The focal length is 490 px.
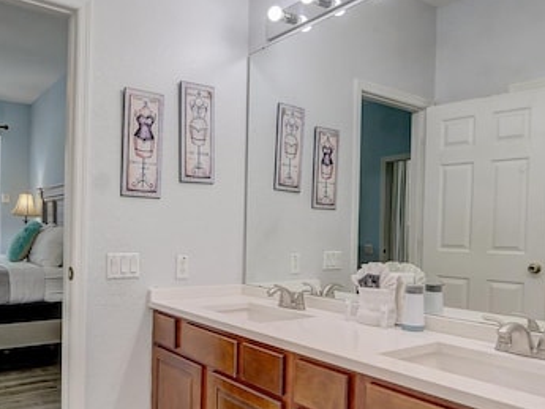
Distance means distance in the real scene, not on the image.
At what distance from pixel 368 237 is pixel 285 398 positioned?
839mm

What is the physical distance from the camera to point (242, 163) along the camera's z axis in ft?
8.53

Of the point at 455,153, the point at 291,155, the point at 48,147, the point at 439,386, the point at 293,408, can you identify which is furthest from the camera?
the point at 48,147

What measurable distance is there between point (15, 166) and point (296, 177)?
503 centimetres

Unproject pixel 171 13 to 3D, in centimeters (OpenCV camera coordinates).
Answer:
(-50, -91, 236)

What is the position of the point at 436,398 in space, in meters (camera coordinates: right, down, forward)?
(0.38, 0.46, 1.19)

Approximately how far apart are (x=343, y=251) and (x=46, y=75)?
14.1 feet

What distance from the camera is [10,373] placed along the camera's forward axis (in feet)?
10.9

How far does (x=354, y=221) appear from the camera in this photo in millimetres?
2211

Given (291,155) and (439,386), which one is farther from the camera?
(291,155)

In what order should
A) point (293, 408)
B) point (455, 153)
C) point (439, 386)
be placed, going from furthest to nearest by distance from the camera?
point (455, 153) → point (293, 408) → point (439, 386)

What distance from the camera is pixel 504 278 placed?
5.66 ft

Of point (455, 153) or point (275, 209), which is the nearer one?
point (455, 153)

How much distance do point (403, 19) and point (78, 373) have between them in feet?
6.57

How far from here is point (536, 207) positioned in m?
1.68

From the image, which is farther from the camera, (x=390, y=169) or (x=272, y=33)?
(x=272, y=33)

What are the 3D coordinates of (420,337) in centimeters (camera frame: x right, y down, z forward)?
(49, 45, 169)

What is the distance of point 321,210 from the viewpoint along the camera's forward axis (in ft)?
7.78

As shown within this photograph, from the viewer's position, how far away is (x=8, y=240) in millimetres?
5915

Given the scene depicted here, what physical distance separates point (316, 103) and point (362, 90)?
10.7 inches

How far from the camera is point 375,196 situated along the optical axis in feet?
7.03

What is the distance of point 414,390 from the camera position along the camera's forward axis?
1231 millimetres

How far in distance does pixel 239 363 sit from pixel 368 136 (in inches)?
43.6
